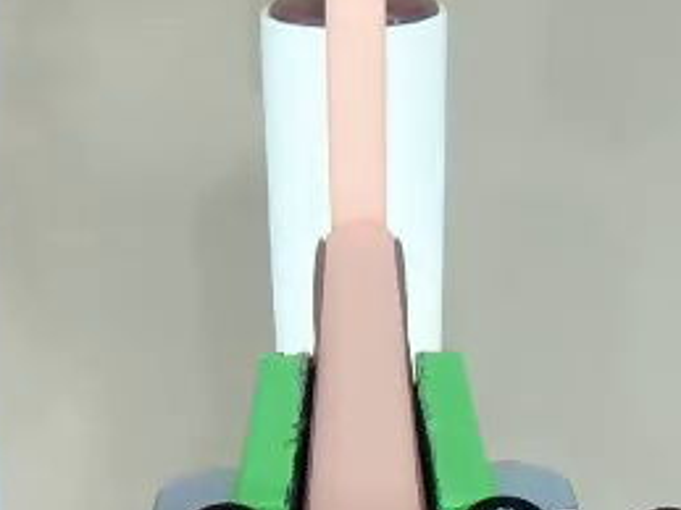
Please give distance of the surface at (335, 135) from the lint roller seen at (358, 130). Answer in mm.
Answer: 5 mm
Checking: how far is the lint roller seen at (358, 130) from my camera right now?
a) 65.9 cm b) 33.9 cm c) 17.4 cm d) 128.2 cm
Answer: c)
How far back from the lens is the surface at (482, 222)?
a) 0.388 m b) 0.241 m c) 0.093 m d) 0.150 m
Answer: a)
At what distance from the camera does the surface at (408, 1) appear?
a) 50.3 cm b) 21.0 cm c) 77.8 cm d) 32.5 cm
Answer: b)
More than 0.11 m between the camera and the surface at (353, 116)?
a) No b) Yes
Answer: b)
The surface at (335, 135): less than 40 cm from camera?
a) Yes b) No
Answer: a)
